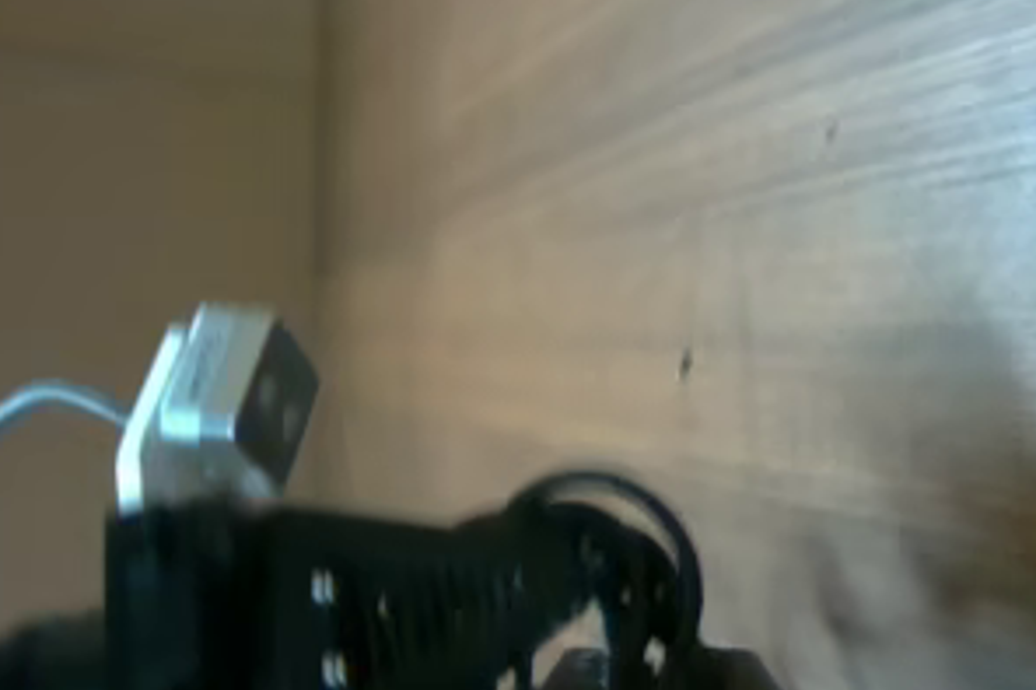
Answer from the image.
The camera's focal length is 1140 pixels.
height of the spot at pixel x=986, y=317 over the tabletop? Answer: Its height is 0.0 centimetres.
